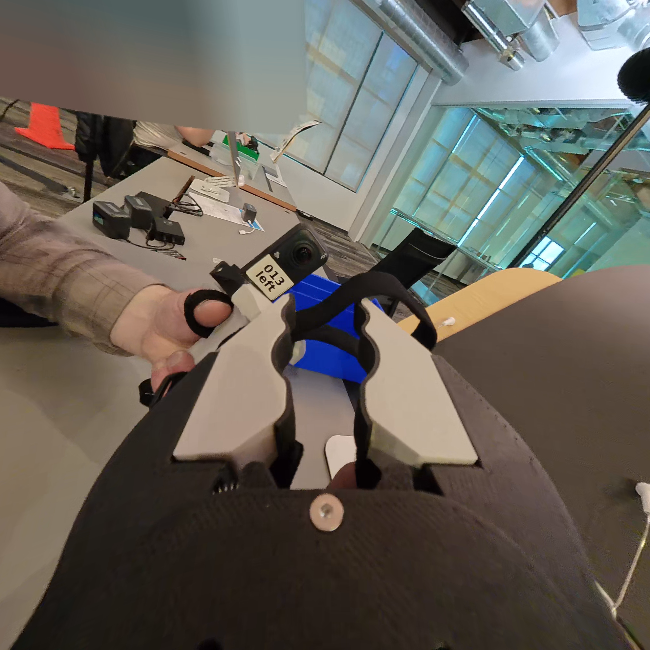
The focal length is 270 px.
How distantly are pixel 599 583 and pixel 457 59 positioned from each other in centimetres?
539.0

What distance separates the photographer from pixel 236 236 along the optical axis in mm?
1002

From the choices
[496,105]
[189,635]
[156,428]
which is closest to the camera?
[189,635]

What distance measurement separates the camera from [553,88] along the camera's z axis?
2.683 meters

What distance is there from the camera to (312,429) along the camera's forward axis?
39.6cm

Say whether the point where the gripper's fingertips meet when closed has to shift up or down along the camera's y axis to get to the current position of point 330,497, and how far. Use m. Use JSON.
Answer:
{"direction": "down", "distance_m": 0.048}

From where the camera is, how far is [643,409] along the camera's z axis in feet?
0.754

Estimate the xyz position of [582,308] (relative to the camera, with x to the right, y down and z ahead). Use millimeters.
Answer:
(287, -18, 303)

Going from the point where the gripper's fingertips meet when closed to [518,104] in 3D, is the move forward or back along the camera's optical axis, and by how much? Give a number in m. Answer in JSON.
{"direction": "forward", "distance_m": 2.908}

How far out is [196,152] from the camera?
169.9 cm

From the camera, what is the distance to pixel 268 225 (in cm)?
128.6

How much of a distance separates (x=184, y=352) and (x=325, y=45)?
211.25 inches

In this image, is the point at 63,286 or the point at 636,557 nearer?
the point at 636,557

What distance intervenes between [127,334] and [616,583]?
408 millimetres

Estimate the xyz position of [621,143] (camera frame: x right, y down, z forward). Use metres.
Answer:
(1.330, -0.814, 1.225)

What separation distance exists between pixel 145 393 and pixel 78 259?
0.166 meters

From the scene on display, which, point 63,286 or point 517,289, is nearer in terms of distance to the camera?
point 63,286

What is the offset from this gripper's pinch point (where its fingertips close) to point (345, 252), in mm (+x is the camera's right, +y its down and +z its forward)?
(321, -1138, 4197)

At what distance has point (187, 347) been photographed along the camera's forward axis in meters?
0.236

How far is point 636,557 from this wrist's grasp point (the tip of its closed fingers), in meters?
0.264

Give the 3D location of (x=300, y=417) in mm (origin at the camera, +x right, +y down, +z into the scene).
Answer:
(-37, 136, 400)

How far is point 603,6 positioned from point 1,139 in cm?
477.5

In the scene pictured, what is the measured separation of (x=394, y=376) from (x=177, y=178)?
1.514 m

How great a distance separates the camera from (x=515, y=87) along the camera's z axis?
306.8cm

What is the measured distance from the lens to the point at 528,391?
26.0cm

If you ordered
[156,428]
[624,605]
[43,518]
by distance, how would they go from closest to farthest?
[156,428], [624,605], [43,518]
